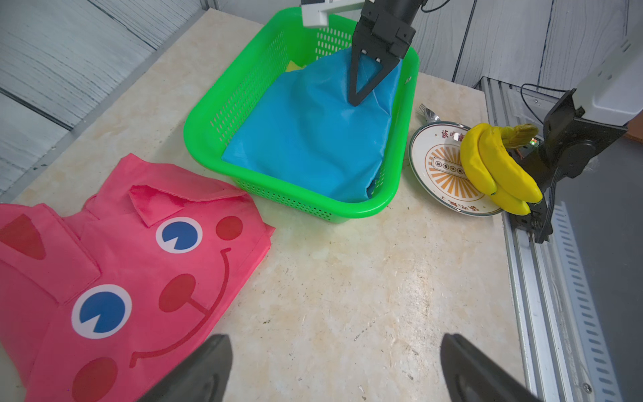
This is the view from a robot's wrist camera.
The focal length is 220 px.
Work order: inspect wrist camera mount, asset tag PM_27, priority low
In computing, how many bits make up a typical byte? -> Eight bits
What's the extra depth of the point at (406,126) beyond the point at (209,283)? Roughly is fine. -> The gap is 4 centimeters.
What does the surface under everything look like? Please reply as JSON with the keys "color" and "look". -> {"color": "beige", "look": "smooth and lightly mottled"}
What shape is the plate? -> The plate is round.
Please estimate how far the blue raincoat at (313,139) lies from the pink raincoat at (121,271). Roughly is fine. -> I get 27 centimeters.
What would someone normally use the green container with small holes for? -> It is normally used for holding or carrying things such as laundry.
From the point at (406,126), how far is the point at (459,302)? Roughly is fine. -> Somewhere around 24 centimeters.
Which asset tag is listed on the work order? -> PM_27
